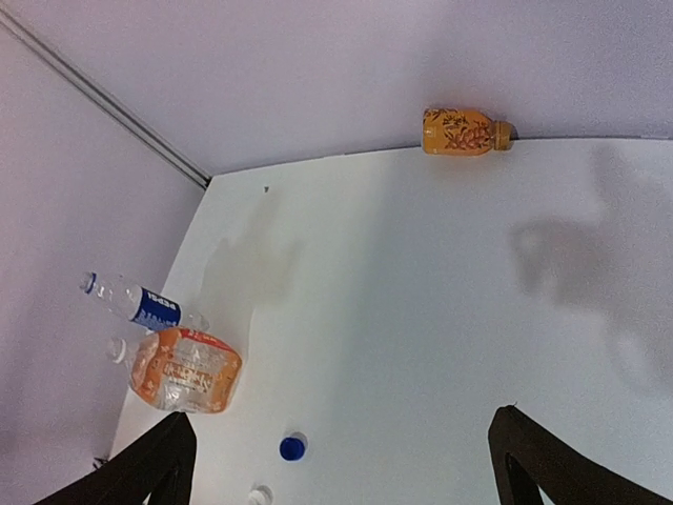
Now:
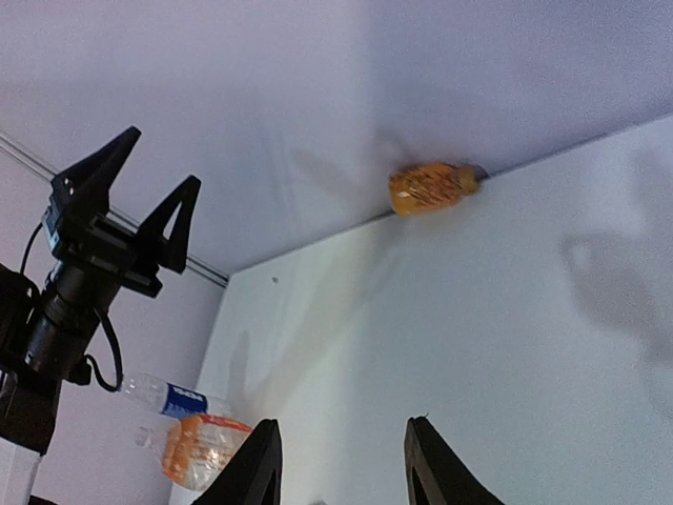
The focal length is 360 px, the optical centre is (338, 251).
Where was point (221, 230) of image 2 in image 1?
[218, 128]
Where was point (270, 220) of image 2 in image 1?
[277, 126]
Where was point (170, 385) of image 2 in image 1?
[145, 290]
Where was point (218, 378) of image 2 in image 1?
[189, 283]
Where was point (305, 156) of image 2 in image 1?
[340, 67]
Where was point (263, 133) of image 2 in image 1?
[302, 33]
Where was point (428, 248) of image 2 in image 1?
[448, 192]
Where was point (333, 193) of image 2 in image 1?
[356, 112]
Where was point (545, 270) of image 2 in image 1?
[564, 246]
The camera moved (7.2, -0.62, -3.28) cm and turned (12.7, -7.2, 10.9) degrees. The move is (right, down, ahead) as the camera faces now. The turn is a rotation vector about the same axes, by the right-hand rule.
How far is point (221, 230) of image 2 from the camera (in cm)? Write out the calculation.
Same point in image 1: (218, 128)
Lens distortion: too large to triangulate
Depth ≈ 73.3 cm
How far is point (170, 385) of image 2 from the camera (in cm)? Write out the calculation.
Same point in image 1: (145, 290)
Lens distortion: too large to triangulate
Depth ≈ 51.7 cm
